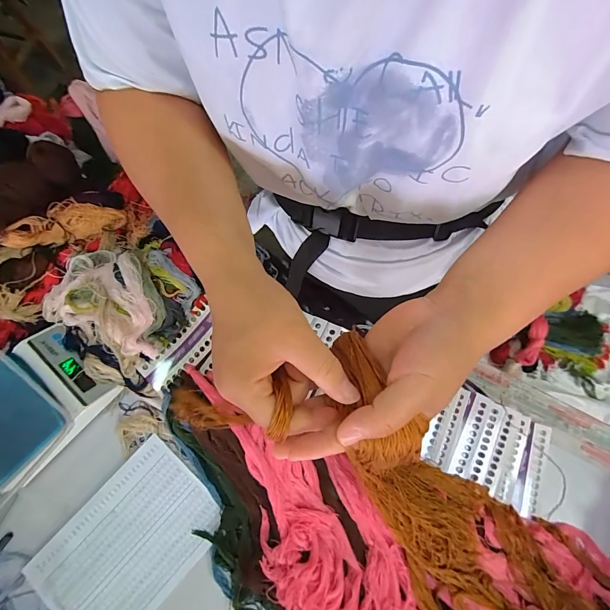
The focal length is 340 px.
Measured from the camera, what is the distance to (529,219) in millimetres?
249

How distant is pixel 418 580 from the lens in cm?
54.0

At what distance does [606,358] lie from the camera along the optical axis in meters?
1.215

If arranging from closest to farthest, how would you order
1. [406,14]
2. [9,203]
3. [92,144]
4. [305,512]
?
[406,14], [305,512], [9,203], [92,144]

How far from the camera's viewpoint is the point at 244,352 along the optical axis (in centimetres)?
20.9

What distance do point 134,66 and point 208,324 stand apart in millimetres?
443

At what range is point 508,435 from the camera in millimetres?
622

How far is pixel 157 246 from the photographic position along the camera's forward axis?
28.66 inches

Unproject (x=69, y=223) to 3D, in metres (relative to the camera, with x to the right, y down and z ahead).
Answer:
(-0.455, -0.157, 0.670)

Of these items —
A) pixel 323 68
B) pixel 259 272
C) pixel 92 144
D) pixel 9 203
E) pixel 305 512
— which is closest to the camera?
pixel 323 68

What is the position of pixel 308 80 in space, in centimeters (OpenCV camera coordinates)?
(0.2, -12.5, 19.3)

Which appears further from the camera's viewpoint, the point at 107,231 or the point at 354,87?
the point at 107,231

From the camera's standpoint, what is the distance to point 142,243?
73.1 cm

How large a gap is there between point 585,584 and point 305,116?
80.2 centimetres

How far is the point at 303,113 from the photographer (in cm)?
21.5

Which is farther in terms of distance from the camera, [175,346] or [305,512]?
[175,346]

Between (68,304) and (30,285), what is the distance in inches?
3.83

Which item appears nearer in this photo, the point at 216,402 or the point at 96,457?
the point at 216,402

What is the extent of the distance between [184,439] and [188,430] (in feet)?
0.059

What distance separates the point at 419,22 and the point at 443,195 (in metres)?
0.121

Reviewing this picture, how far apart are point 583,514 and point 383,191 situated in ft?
2.306

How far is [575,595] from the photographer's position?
536mm

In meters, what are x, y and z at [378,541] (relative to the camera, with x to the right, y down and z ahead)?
(0.120, 0.388, 0.557)
